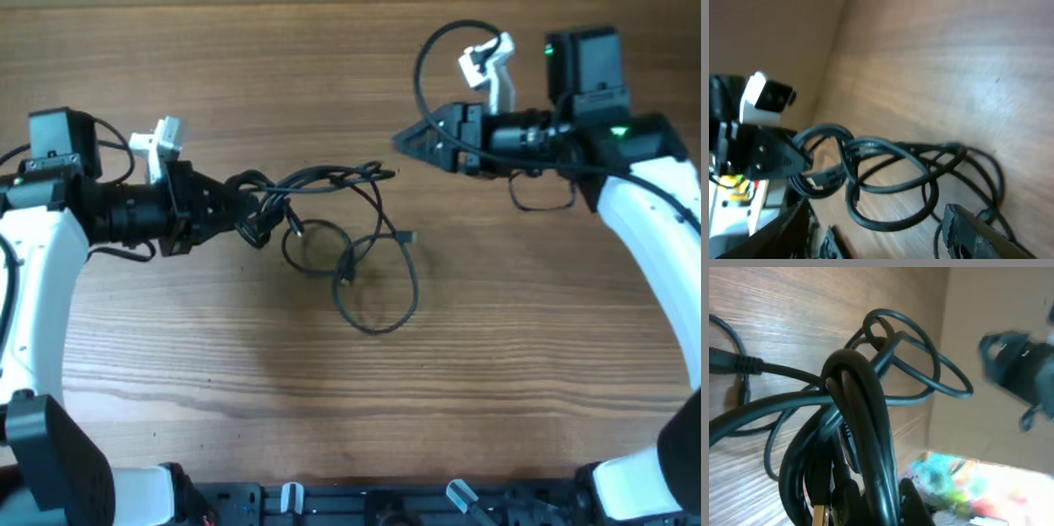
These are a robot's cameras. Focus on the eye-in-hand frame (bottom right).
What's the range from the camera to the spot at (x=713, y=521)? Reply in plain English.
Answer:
That's 27.1 cm.
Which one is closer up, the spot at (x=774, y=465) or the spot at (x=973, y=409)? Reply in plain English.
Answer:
The spot at (x=774, y=465) is closer to the camera.
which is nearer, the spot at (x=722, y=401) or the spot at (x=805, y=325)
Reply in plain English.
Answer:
The spot at (x=722, y=401) is closer.
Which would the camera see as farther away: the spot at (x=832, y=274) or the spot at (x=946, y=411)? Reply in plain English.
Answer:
The spot at (x=946, y=411).
